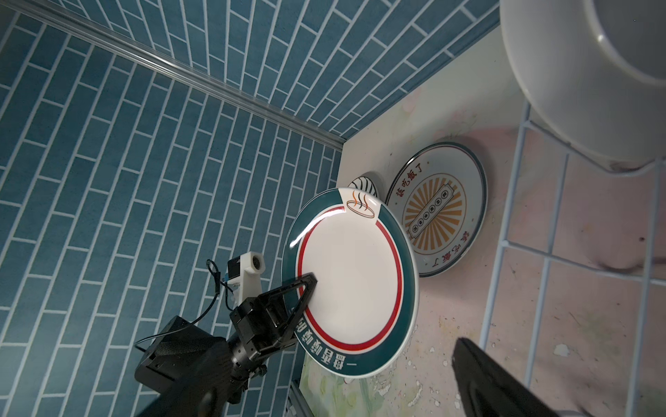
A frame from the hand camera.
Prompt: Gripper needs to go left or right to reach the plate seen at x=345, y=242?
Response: right

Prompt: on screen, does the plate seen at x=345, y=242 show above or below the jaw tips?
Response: above

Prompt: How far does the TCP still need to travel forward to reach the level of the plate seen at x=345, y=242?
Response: roughly 185 mm

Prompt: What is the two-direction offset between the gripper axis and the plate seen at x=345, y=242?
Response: right by 12 mm, down by 68 mm

